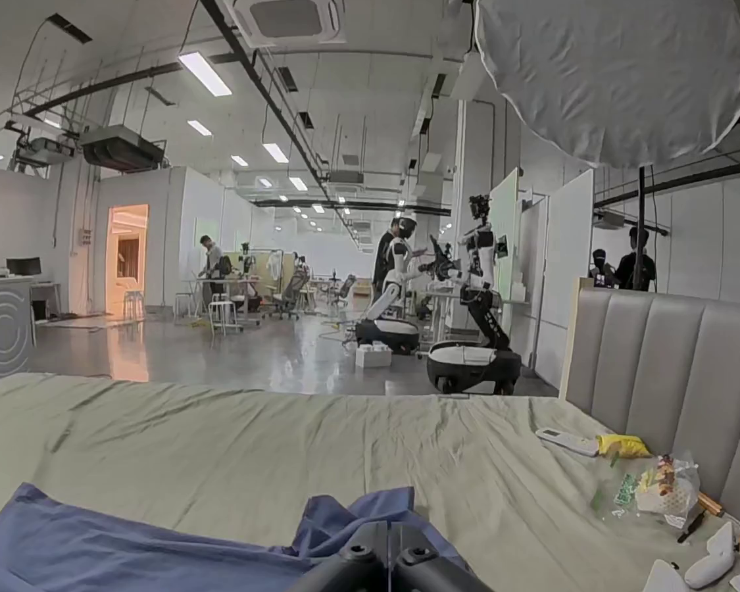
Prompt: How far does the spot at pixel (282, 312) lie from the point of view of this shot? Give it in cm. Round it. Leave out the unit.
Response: 675

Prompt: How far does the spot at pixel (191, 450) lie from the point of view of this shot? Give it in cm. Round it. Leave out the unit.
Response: 60

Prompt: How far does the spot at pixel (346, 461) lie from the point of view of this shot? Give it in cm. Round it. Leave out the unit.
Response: 61

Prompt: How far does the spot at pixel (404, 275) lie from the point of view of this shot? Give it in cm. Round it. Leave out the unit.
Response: 410

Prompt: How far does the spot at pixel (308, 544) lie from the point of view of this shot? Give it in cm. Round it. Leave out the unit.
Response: 35

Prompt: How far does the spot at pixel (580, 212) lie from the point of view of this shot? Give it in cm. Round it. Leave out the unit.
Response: 252

